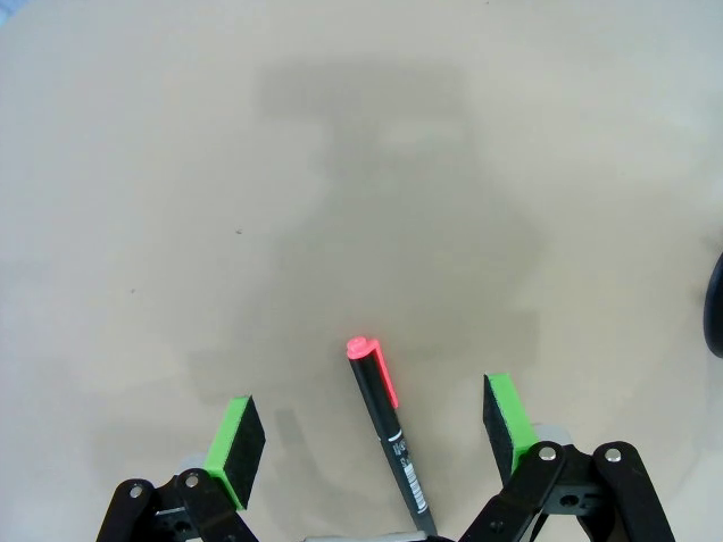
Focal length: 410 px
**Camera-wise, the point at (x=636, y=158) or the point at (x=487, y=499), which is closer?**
The point at (x=636, y=158)

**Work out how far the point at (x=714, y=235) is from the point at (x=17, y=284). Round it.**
0.37 m

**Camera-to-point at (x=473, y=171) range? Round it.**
0.16 m

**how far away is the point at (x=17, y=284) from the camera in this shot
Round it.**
0.16 m

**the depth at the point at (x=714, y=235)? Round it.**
0.16 m

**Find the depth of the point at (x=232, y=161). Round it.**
0.15 m

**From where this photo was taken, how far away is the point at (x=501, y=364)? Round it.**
0.18 m

